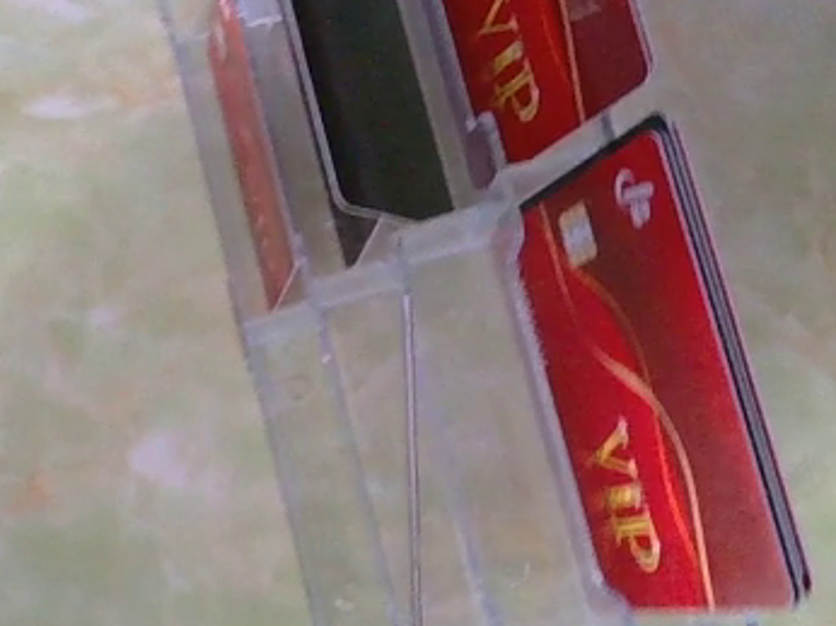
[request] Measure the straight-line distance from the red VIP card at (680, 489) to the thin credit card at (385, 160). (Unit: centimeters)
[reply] Approximately 9.2 cm.
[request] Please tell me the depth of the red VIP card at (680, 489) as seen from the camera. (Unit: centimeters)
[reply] About 17.3 cm from the camera.
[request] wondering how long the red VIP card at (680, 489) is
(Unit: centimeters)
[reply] Somewhere around 8.6 cm.
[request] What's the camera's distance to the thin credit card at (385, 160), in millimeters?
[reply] Roughly 202 mm.
